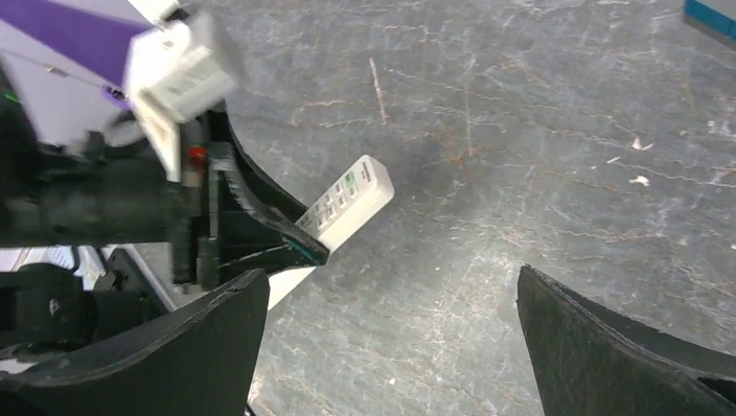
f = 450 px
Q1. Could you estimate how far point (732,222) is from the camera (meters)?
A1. 0.255 metres.

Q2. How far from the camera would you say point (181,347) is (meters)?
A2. 0.090 metres.

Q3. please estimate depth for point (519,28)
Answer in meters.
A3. Looks like 0.353 metres.

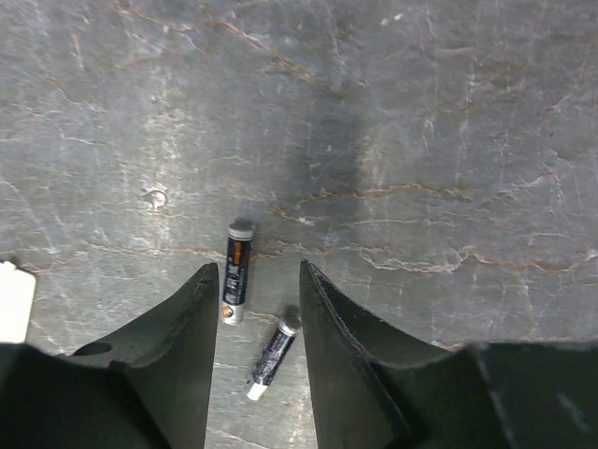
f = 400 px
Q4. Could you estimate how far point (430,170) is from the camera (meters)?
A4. 0.156 metres.

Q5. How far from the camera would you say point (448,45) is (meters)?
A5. 0.142 metres.

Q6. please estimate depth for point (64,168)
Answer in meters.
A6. Looks like 0.157 metres.

